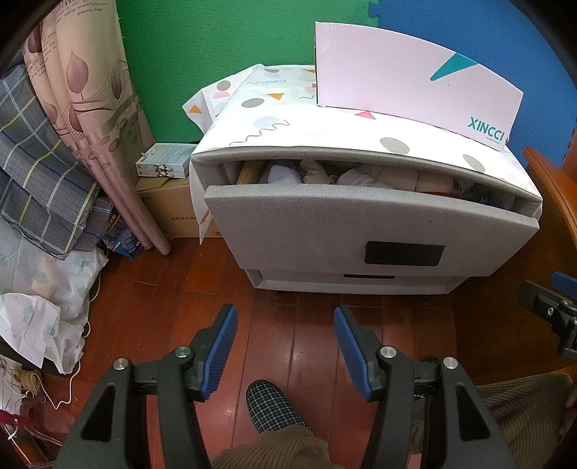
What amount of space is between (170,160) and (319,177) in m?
0.485

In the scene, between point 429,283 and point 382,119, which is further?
point 429,283

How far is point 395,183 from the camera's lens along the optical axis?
0.288 metres

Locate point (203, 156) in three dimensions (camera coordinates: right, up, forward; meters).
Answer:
(-0.083, 0.094, 0.201)

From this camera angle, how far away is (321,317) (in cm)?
54.8

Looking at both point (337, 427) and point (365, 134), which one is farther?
point (337, 427)

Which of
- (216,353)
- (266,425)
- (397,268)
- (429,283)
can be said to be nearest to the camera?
(216,353)

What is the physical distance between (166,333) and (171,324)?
3.2 cm

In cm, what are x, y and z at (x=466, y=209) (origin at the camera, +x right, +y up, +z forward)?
(18.6, 4.0, 16.9)

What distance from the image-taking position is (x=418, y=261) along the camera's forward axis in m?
0.241

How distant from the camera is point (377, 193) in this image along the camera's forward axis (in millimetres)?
182

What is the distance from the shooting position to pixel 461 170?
167mm

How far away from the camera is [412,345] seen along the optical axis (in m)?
0.480

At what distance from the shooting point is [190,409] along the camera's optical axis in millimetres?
51

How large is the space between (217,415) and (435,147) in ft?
2.210

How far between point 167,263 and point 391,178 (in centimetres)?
69.2

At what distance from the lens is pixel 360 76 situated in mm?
186
